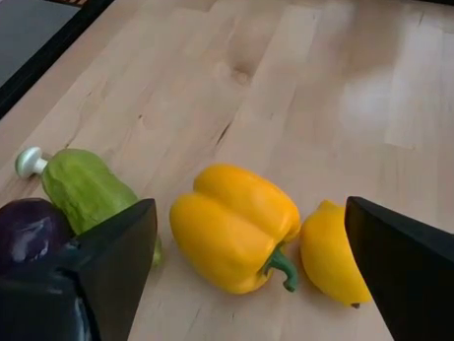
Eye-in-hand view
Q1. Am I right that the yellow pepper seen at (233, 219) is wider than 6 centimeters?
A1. yes

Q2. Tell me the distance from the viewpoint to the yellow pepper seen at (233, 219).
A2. approximately 19.4 centimeters

